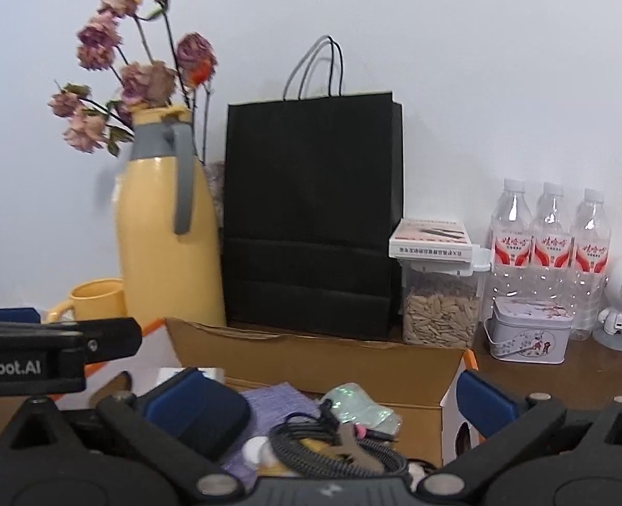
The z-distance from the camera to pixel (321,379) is 372 millimetres.
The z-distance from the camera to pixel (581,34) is 415 millimetres.
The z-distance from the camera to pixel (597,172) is 457 millimetres.
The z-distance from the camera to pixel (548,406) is 75 millimetres.
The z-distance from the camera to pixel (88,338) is 130 millimetres.
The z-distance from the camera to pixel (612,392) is 329 millimetres.
